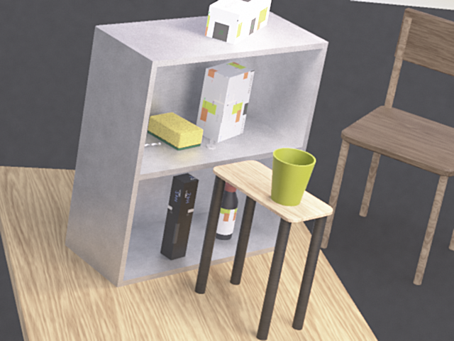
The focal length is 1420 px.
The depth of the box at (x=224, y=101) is 3.19 m.
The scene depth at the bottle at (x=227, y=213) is 3.34 m.
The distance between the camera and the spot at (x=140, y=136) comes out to 2.95 m.
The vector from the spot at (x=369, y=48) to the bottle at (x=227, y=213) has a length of 4.32 m.
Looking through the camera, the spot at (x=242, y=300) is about 3.14 m away.
